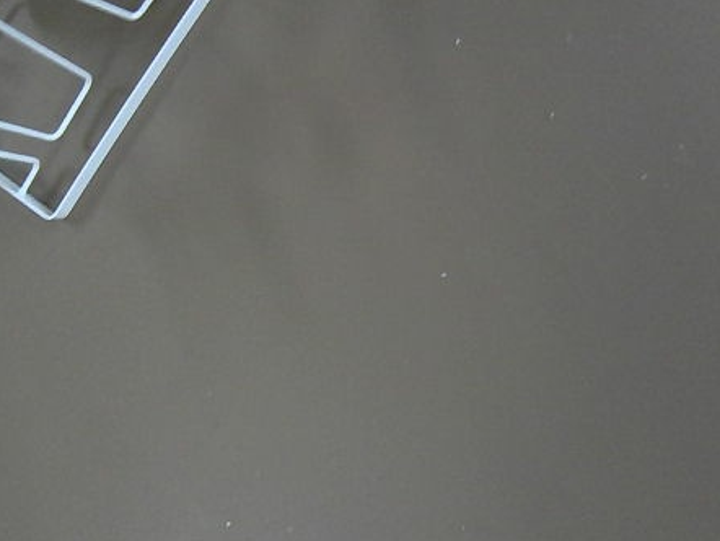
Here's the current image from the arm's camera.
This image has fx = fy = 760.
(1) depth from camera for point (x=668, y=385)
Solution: It's 41.4 cm away.
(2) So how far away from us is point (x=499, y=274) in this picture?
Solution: It's about 42.4 cm away.
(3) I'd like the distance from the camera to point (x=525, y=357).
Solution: About 42.4 cm.
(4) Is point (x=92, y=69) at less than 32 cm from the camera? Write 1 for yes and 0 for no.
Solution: 0
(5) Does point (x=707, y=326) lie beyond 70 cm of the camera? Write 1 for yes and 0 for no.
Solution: 0
